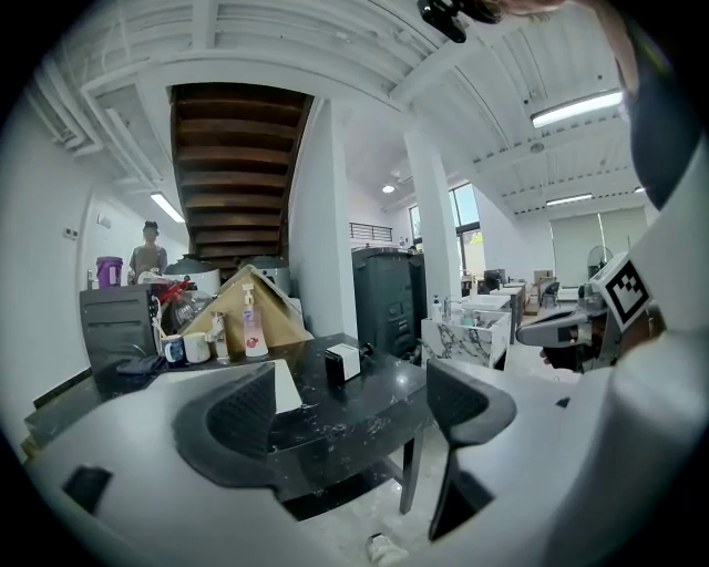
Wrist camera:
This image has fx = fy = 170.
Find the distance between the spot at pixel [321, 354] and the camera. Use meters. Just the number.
0.527
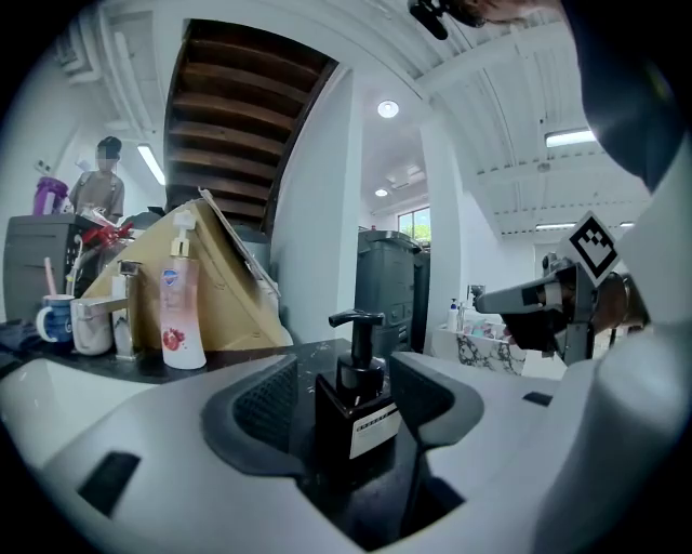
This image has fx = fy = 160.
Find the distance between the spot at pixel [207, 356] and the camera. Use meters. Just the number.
0.240
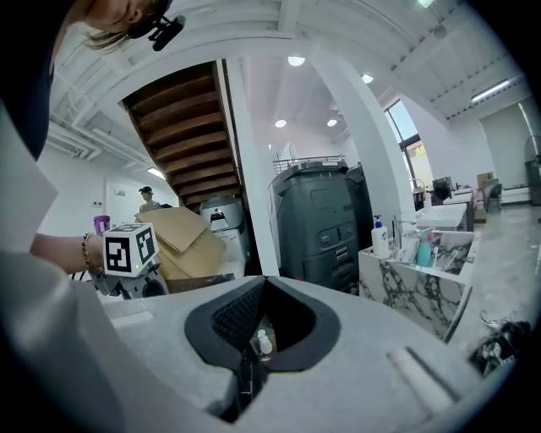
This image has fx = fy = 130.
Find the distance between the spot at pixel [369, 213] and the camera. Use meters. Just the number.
0.937
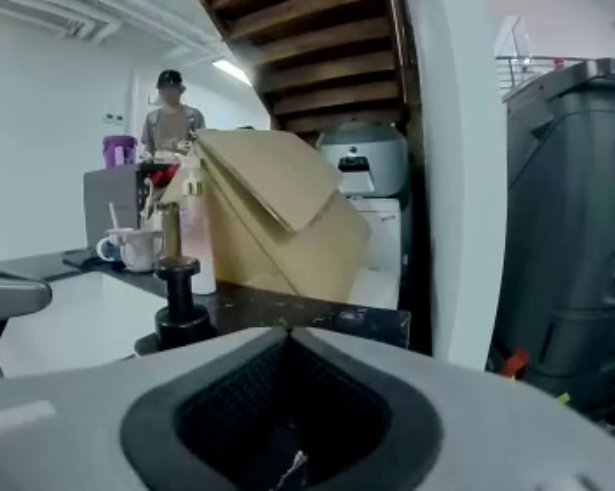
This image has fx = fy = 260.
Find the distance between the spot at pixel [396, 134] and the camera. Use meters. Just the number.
1.305
